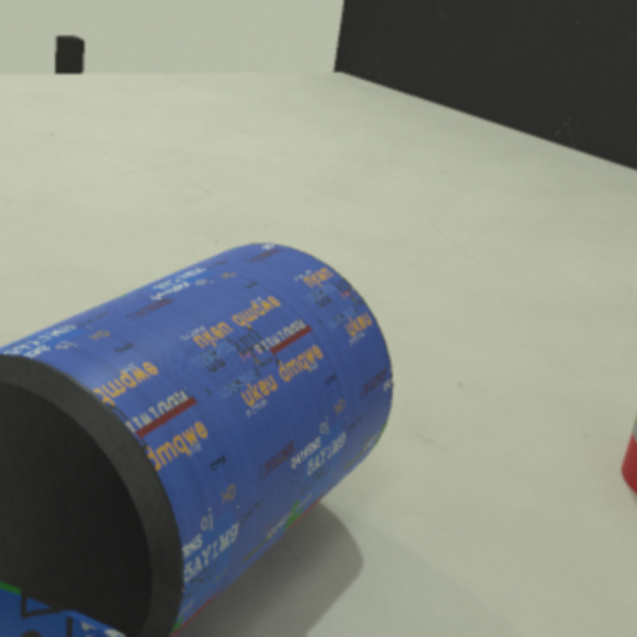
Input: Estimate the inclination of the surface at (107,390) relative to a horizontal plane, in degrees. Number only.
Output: 21
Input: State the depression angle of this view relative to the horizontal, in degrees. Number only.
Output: 23
